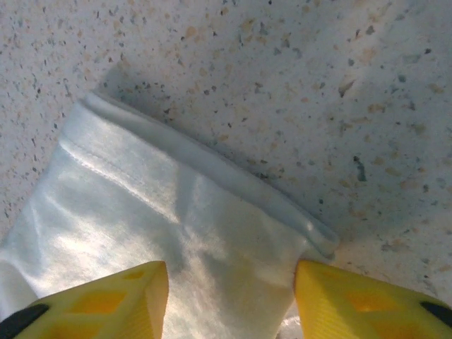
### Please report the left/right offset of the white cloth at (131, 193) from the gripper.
It comes to 3.9 cm left.

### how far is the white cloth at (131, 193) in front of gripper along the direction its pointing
Around 2.5 cm forward.

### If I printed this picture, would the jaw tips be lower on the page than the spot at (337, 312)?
No.

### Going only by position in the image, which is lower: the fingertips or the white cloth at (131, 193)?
In the image, the fingertips appear lower than the white cloth at (131, 193).

